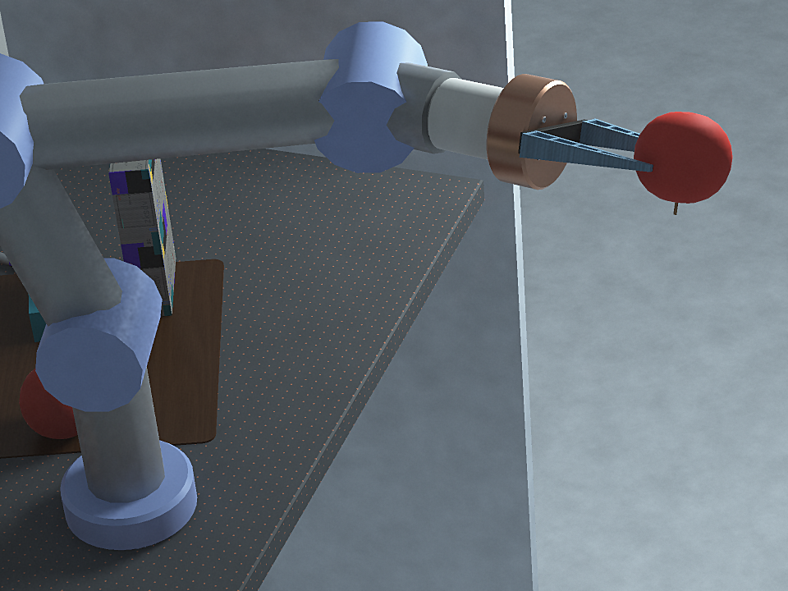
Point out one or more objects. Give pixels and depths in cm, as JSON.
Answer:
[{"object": "box", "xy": [145, 223], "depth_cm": 212.1}]

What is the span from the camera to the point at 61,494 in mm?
1941

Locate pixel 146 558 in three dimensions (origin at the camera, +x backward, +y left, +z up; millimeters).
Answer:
(-1918, 205, -218)

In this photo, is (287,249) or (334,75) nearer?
(334,75)

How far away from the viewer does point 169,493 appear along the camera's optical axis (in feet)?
6.325

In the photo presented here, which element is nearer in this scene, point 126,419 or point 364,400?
point 126,419

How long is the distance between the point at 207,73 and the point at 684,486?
1489 mm

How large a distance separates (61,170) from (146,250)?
30.6 cm

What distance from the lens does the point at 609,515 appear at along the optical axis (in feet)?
10.095

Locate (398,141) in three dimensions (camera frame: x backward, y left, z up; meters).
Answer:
(-1.817, -0.004, 0.121)

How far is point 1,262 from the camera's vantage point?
7.453ft

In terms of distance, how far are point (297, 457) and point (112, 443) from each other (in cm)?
19.2

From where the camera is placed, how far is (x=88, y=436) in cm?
188.8

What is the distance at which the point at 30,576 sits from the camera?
1910 millimetres

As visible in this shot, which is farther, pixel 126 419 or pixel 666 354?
pixel 666 354

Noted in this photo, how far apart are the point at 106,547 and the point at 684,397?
1.491 m

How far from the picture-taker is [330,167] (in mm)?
2376

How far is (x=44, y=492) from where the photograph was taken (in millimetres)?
1994
